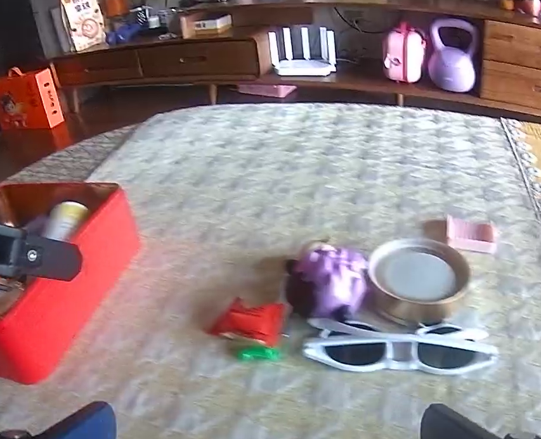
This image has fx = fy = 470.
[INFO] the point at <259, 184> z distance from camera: 19.7 in.
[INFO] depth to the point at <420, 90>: 63.3 in.
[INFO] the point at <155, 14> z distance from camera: 82.8 in.
